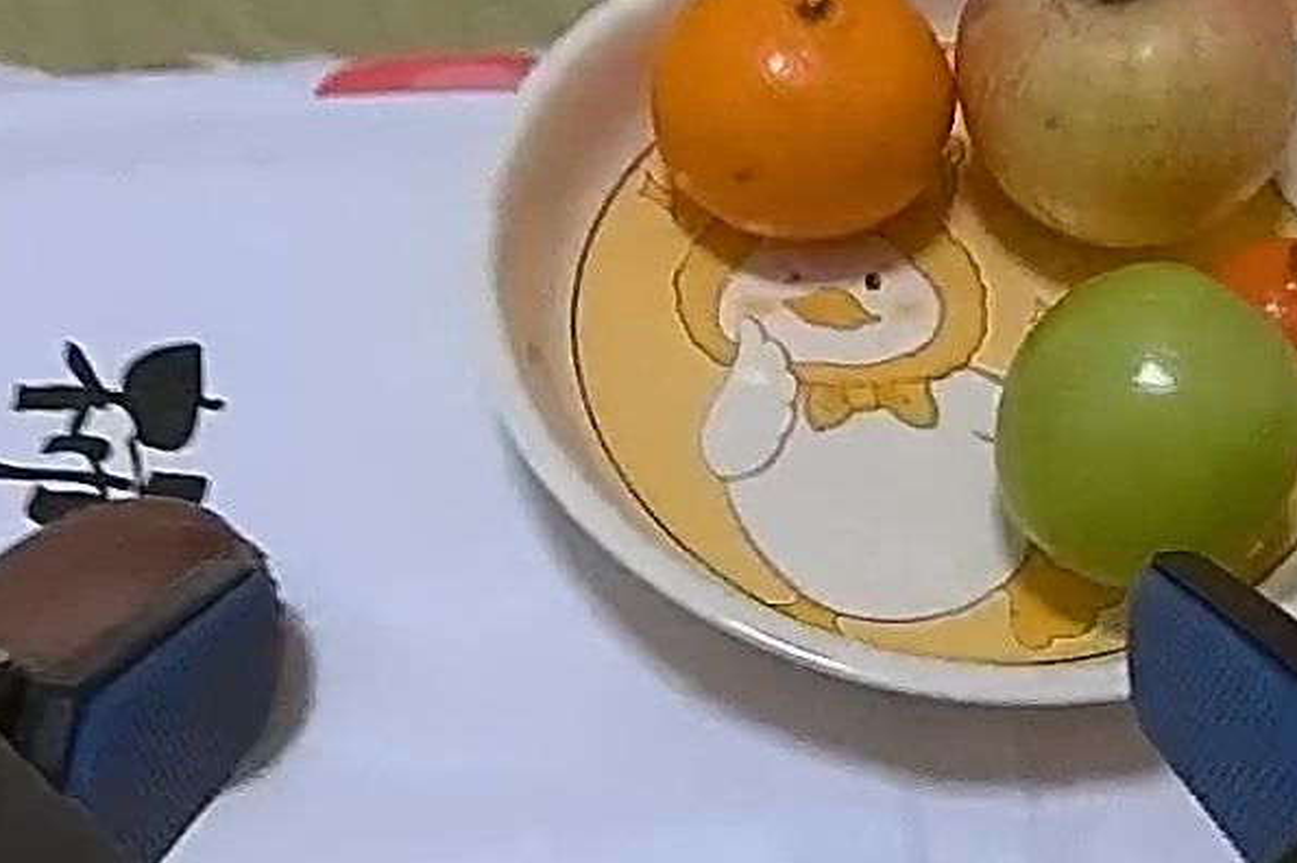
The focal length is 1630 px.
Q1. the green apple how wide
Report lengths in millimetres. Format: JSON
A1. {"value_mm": 53}

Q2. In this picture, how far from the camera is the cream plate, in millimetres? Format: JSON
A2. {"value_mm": 297}

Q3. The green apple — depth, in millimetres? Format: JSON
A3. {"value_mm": 258}

